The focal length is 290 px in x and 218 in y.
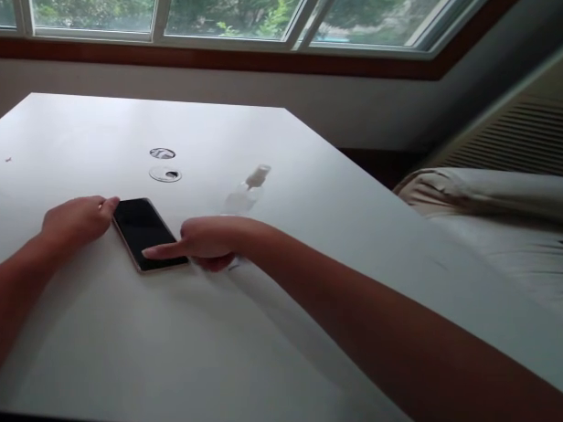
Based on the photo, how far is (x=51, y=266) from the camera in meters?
0.261

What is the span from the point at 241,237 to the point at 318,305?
0.096 m

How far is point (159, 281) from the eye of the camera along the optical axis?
1.226 feet

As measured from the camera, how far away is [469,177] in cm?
167.2

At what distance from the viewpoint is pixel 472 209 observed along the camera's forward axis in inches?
66.35

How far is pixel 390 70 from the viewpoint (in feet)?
8.074

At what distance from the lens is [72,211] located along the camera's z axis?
310mm

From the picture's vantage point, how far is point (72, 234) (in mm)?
282

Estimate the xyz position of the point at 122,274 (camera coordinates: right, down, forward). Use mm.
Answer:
(-182, 119, 352)

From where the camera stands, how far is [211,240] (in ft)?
1.162

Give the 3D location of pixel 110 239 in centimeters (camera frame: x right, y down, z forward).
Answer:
(-21.7, 6.7, 37.7)

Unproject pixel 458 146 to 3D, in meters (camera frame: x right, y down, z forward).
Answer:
(1.051, -0.612, 2.742)

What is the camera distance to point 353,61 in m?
2.290
